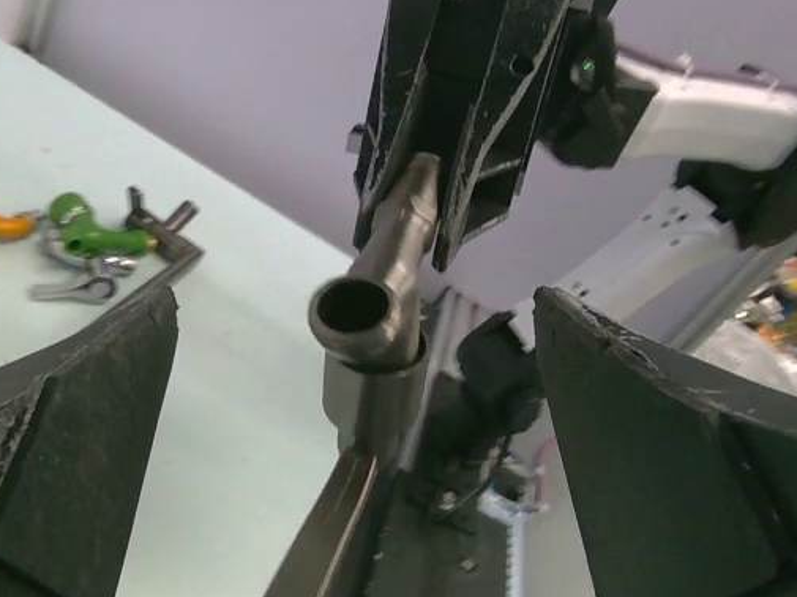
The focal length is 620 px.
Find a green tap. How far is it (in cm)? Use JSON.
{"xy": [87, 240], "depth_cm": 55.6}
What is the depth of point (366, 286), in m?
0.134
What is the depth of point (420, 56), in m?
0.225
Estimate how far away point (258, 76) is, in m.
0.856
